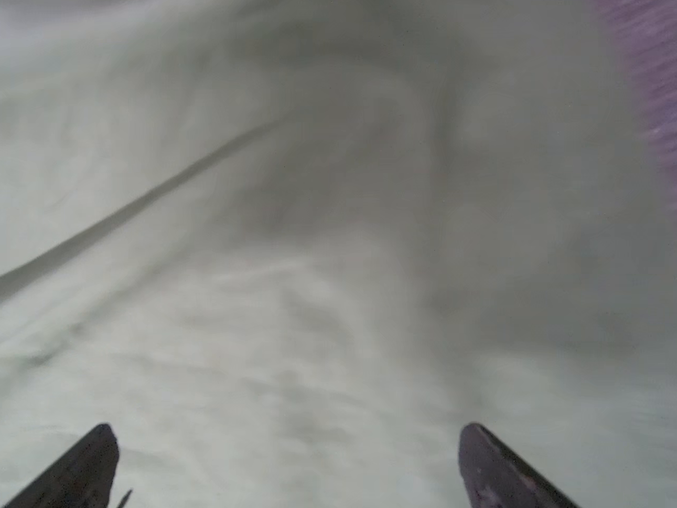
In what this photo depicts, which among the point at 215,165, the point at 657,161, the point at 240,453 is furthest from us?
the point at 240,453

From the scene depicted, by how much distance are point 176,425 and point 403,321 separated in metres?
0.112

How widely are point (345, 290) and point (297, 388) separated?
43 millimetres

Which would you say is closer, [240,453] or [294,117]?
[294,117]

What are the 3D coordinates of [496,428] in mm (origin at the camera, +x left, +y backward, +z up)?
(-55, -135, -57)

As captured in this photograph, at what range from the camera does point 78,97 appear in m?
0.132

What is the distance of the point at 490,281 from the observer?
12.4cm

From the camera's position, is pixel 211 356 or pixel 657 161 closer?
pixel 657 161

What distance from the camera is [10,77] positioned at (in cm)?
13.5

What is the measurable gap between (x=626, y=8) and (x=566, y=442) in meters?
0.124

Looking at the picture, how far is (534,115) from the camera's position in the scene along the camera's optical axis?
110mm

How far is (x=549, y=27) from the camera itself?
0.105 metres

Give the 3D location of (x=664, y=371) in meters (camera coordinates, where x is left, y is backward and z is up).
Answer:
(-0.097, -0.121, -0.032)

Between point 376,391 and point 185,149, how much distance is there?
0.114 metres

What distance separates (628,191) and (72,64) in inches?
7.88

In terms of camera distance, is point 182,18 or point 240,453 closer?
point 182,18

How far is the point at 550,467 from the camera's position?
13.5 centimetres

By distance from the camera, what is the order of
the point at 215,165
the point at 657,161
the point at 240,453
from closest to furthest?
1. the point at 657,161
2. the point at 215,165
3. the point at 240,453

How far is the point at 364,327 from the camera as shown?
13.4 centimetres

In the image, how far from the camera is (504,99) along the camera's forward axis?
0.111 m

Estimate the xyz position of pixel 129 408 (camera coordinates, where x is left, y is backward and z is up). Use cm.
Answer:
(10.1, -16.1, -6.9)

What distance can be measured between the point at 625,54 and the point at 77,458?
16.9cm

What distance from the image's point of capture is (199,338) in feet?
0.475
